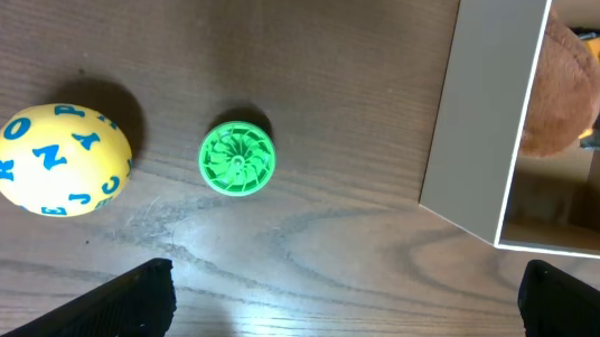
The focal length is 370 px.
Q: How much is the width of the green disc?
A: Roughly 2.0 in.
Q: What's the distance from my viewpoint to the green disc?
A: Roughly 9.7 in.
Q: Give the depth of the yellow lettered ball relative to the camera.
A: Roughly 7.3 in.
